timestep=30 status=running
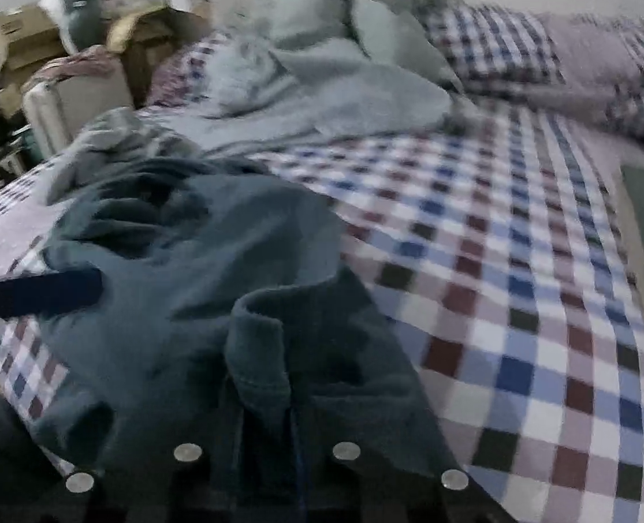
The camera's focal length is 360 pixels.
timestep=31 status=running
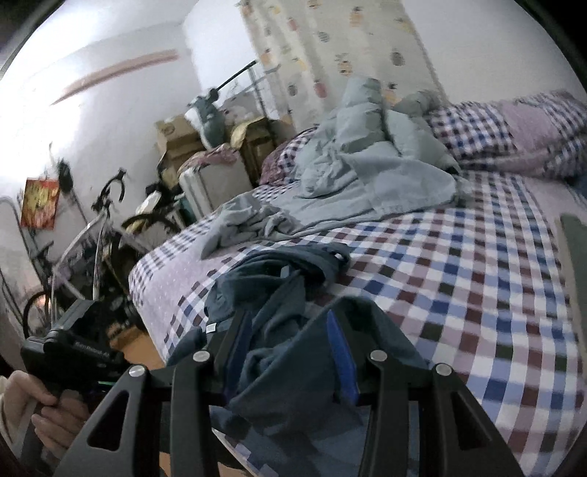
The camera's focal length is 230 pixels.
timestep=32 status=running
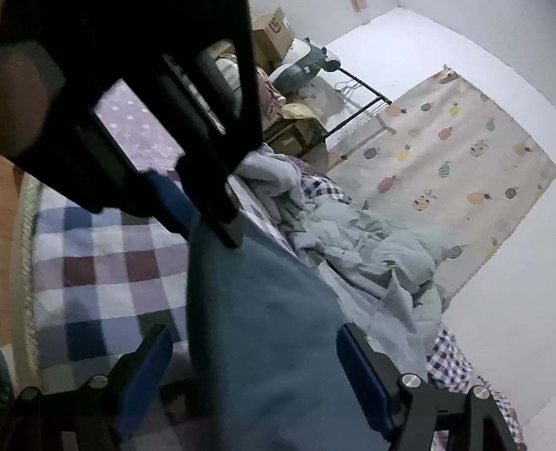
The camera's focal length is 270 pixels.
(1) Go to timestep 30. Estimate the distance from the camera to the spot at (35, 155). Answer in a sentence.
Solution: Relative to the camera, the spot at (35, 155) sits at a depth of 127.2 centimeters.
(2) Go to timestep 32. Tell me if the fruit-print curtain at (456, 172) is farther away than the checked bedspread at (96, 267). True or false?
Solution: true
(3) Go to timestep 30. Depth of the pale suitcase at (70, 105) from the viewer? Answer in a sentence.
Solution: The pale suitcase at (70, 105) appears at a camera distance of 105.1 centimeters.
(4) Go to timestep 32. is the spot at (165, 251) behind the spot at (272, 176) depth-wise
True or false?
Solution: false
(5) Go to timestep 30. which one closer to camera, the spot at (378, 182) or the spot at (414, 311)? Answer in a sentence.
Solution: For the spot at (378, 182) versus the spot at (414, 311), closer to the camera is the spot at (414, 311).
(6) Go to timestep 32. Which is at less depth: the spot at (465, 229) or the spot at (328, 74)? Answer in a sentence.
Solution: Between the spot at (465, 229) and the spot at (328, 74), the one more in the foreground is the spot at (465, 229).
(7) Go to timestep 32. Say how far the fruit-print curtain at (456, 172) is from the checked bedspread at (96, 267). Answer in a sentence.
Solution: Measured point to point, the fruit-print curtain at (456, 172) and the checked bedspread at (96, 267) are 178.2 centimeters apart.
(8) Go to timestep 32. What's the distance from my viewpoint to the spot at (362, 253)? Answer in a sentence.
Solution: Seen from the camera, the spot at (362, 253) lies at a depth of 82.6 centimeters.
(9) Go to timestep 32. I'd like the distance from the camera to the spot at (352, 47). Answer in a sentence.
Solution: From the lens, the spot at (352, 47) is about 196.8 centimeters away.
